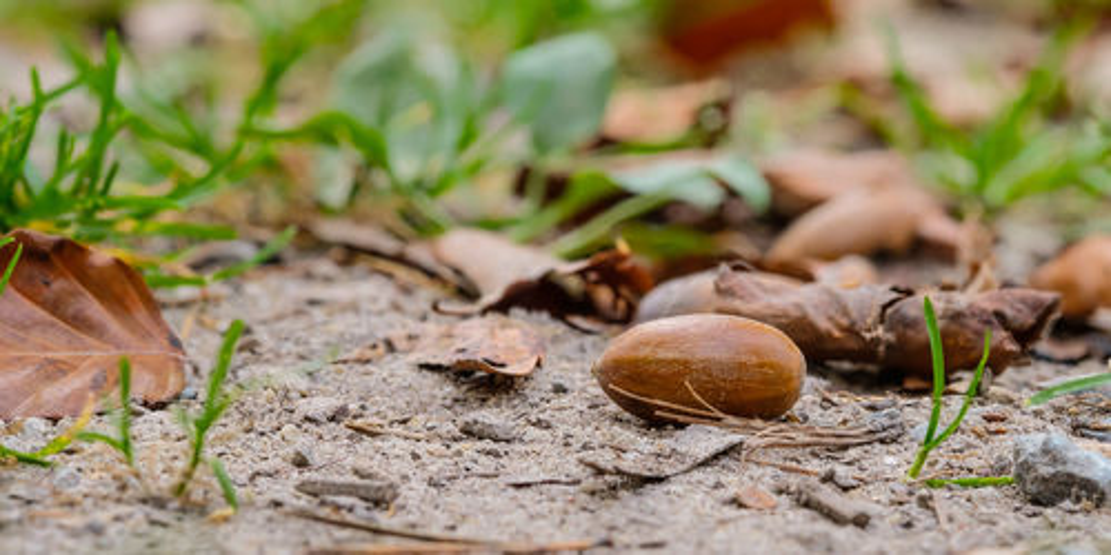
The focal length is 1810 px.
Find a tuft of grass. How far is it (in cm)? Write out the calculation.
Location: (209, 418)
Edge pixels: (181, 496), (232, 323)
Apparent span = sqrt((232 - 181)^2 + (496 - 323)^2) = 180 px
Physical span: about 2.0 cm
Distance from the camera = focal length * physical span / apparent span = 1810 * 2.0 / 180 = 20.1 cm
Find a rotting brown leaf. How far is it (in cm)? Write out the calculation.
Location: (867, 316)
Edge pixels: (645, 298), (1041, 334)
Apparent span = sqrt((1041 - 645)^2 + (334 - 298)^2) = 398 px
Physical span: about 5.7 cm
Distance from the camera = focal length * physical span / apparent span = 1810 * 5.7 / 398 = 25.9 cm
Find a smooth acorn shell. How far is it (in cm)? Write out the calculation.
Location: (703, 365)
Edge pixels: (596, 365), (805, 369)
Apparent span = sqrt((805 - 596)^2 + (369 - 365)^2) = 209 px
Physical span: about 2.7 cm
Distance from the camera = focal length * physical span / apparent span = 1810 * 2.7 / 209 = 23.4 cm
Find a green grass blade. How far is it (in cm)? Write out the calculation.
Location: (967, 394)
Edge pixels: (938, 445), (989, 329)
Apparent span = sqrt((989 - 938)^2 + (445 - 329)^2) = 127 px
Physical span: about 1.5 cm
Distance from the camera = focal length * physical span / apparent span = 1810 * 1.5 / 127 = 21.4 cm
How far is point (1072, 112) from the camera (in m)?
0.470
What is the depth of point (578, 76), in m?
0.358
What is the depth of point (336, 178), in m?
0.355
